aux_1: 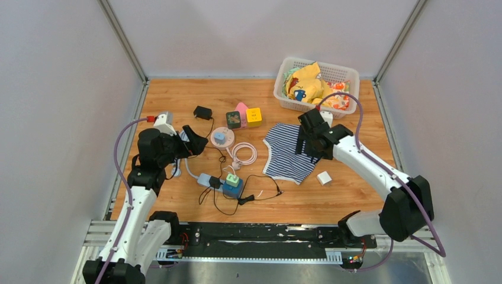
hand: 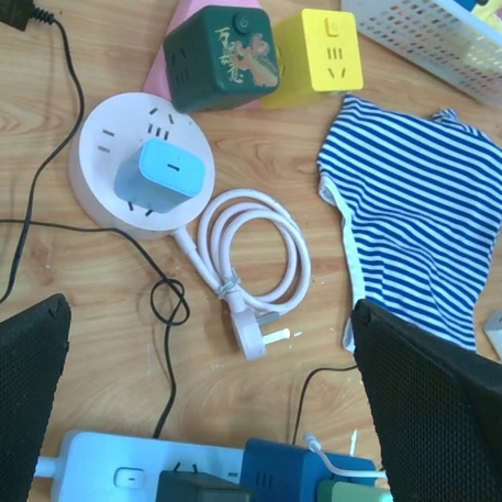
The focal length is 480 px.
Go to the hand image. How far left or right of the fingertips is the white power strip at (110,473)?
Close to 0.055 metres left.

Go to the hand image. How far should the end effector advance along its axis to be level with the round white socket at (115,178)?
Around 0.145 metres to go.

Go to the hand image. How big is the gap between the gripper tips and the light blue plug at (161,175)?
My estimate: 0.143 metres.

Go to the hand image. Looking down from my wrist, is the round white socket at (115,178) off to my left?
yes

